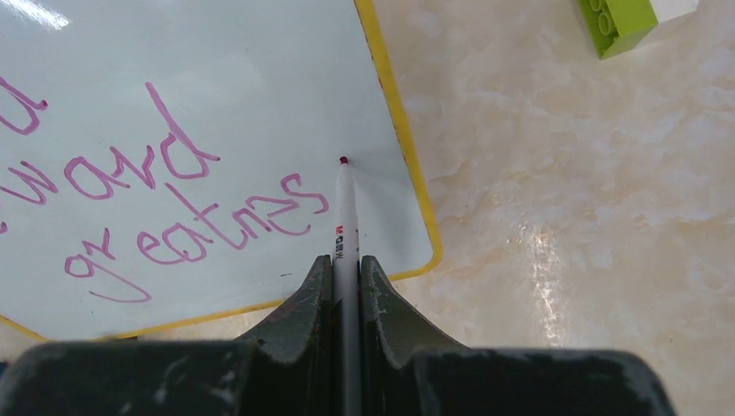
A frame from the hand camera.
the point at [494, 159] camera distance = 10.1 inches.
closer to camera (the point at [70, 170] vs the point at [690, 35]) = The point at [70, 170].
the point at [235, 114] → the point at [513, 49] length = 7.5 inches.
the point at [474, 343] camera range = 10.0 inches.
